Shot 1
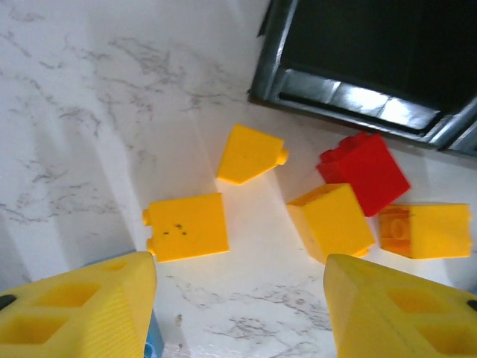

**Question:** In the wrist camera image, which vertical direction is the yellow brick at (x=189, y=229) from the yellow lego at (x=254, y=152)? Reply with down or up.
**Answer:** down

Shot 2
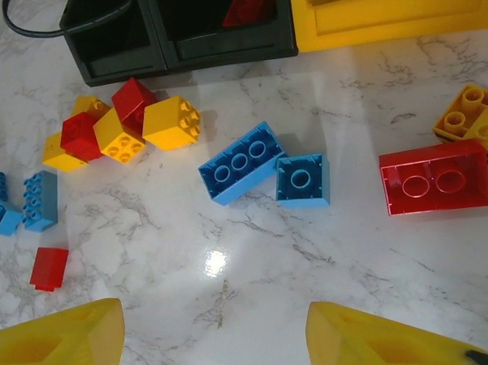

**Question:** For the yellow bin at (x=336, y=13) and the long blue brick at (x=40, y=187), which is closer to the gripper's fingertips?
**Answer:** the yellow bin

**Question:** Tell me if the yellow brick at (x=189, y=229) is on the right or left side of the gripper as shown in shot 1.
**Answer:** left

